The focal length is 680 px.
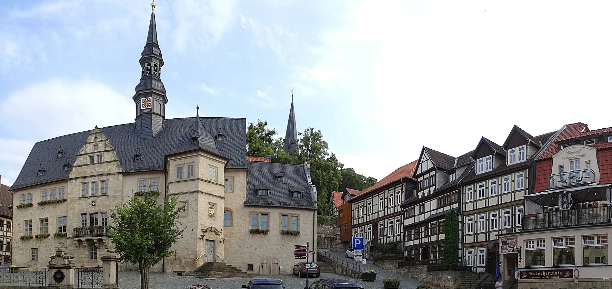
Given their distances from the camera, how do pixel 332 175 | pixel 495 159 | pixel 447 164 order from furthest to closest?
1. pixel 332 175
2. pixel 447 164
3. pixel 495 159

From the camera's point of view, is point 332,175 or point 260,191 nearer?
point 260,191

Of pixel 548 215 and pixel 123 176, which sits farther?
pixel 123 176

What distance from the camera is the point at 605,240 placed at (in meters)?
35.4

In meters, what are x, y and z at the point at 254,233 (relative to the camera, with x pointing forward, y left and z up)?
(52.51, 3.96, -6.91)

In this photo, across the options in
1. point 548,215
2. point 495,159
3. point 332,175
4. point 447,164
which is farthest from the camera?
point 332,175

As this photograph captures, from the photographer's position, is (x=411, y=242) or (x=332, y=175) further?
(x=332, y=175)

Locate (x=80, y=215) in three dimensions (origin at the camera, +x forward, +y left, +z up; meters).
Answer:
(53.73, 17.82, -5.64)

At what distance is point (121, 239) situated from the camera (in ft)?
94.8

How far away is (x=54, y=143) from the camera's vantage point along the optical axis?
6199 cm

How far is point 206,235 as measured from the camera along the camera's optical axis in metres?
48.6

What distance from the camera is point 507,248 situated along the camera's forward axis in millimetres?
40963

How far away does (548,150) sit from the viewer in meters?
42.1

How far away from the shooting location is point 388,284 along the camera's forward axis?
39376 mm

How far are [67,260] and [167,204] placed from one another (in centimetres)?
510

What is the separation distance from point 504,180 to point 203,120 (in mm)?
26046

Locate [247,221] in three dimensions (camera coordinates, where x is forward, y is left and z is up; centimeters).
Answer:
(5264, 455, -602)

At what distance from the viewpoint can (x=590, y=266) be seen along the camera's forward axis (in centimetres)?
3563

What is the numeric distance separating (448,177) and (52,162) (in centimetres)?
3357

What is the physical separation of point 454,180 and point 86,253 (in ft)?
94.4

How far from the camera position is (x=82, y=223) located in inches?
2108

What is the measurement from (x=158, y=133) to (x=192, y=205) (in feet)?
35.7

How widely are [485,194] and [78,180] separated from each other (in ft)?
104
